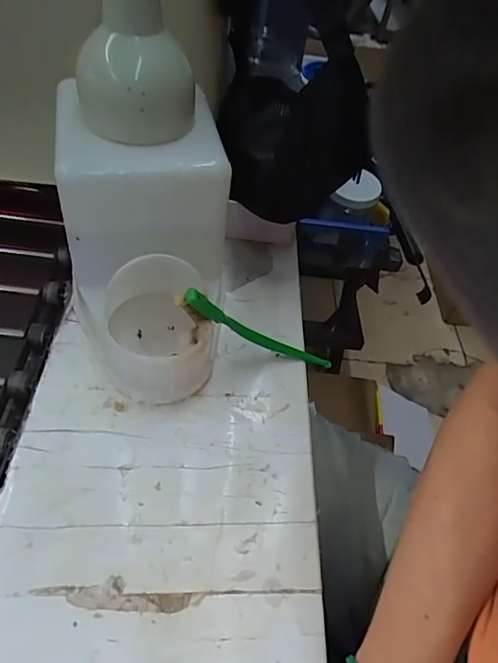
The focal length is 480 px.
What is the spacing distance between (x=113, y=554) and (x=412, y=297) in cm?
147.7

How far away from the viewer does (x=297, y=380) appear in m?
0.44

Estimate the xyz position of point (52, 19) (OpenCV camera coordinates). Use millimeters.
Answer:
(-155, -246, 379)

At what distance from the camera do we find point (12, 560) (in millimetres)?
320

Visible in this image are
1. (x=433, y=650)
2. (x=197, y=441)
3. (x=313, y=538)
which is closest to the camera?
(x=433, y=650)

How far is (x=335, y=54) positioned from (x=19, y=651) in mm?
491

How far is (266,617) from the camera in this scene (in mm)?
319

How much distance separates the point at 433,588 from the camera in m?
0.28

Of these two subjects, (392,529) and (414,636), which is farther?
(392,529)

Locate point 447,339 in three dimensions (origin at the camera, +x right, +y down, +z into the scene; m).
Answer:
(0.671, 0.028, 1.622)

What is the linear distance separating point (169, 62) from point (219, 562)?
0.35 meters

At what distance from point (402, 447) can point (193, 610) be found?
90.7 centimetres

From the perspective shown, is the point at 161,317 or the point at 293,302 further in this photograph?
the point at 293,302

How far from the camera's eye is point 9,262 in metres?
0.54

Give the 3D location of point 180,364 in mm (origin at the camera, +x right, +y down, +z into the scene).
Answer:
(-54, 26, 381)

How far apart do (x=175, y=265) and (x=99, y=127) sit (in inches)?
4.55

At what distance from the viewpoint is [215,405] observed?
1.357 ft

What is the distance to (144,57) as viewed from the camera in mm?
332

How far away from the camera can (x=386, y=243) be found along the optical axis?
2.902ft

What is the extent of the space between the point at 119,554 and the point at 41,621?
0.189ft

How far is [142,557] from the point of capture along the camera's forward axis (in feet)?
1.09

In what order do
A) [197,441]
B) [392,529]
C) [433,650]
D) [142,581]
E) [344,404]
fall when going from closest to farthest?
[433,650] → [142,581] → [197,441] → [392,529] → [344,404]

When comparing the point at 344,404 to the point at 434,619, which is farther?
the point at 344,404
